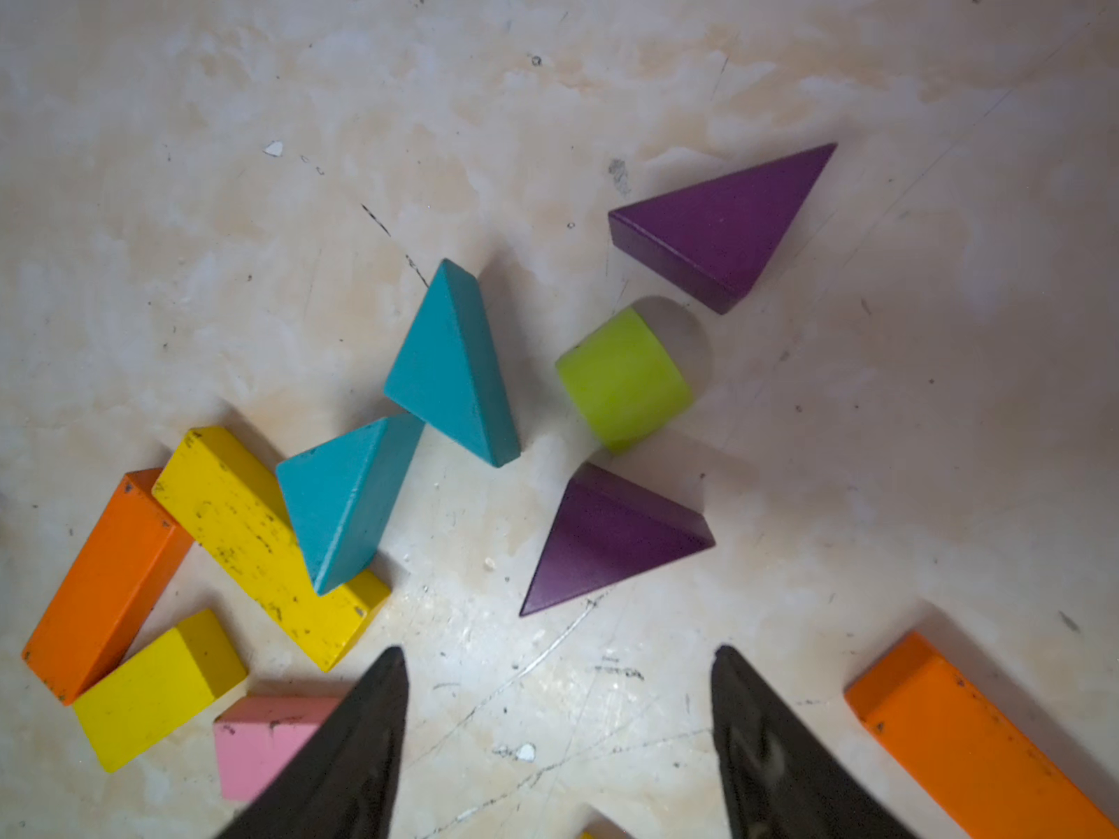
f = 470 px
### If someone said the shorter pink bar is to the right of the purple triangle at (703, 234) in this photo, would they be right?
no

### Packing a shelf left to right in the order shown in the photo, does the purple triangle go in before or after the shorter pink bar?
after

